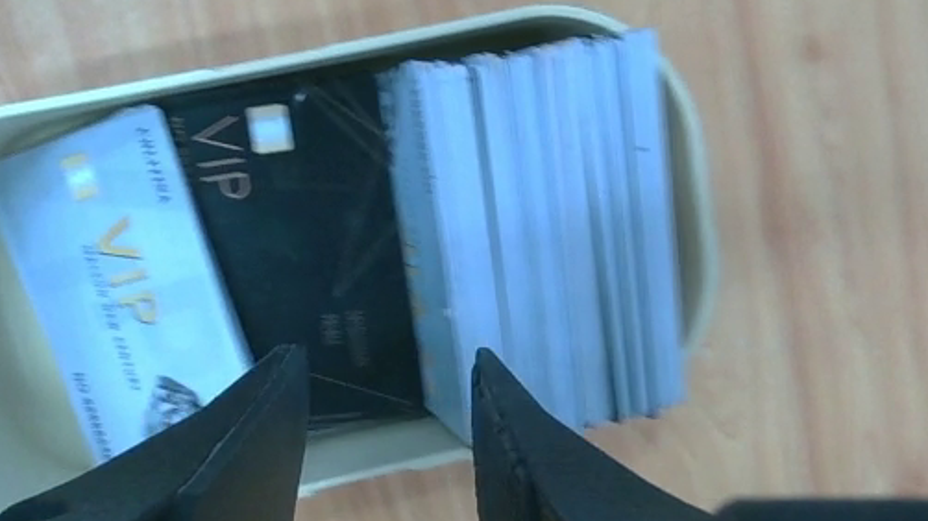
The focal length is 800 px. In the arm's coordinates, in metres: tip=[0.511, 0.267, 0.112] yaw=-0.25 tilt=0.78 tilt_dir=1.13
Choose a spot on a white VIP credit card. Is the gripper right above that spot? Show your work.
White VIP credit card: pixel (91, 200)
Where the gripper would land: (355, 316)
Offset right in the image ≈ -0.063 m
Offset up in the image ≈ 0.029 m
Image right, in the arm's axes = (cos(yaw), sin(yaw)) = (cos(-0.25), sin(-0.25)) = (0.969, -0.247)
Image up, in the arm's axes = (-sin(yaw), cos(yaw)) = (0.247, 0.969)
Move = offset right × image right + offset up × image up = -0.063 × (0.969, -0.247) + 0.029 × (0.247, 0.969) = (-0.054, 0.044) m
Goal = tip + move = (0.511, 0.267) + (-0.054, 0.044) = (0.457, 0.311) m
Distance to move = √((-0.054)² + 0.044²) = 0.070 m
Lined up (within 0.02 m)? 0.070 ≥ 0.02, so no
